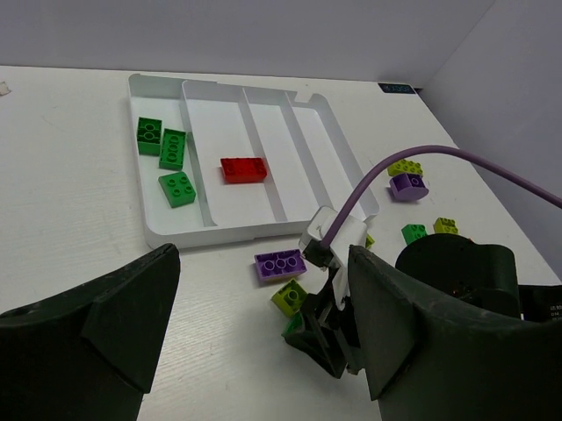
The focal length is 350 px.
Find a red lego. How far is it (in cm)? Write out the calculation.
Position in the image: (239, 170)
Opposite edges: (222, 170), (266, 170)
Size in pixels = 266 − 222 = 44 px
True size ≈ 6.4 cm
Depth = focal length × true size ÷ size in pixels = 350 × 6.4 ÷ 44 = 50.9 cm
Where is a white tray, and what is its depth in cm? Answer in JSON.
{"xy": [234, 122], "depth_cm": 56.6}
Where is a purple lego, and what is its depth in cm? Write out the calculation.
Position in the image: (408, 188)
Opposite edges: (392, 192), (422, 182)
Size in pixels = √((422 − 392)² + (192 − 182)²) = 32 px
True size ≈ 5.6 cm
Depth = focal length × true size ÷ size in pixels = 350 × 5.6 ÷ 32 = 61.2 cm
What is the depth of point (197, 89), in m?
0.546
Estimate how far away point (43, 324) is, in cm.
6.4
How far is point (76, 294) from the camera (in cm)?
9.0
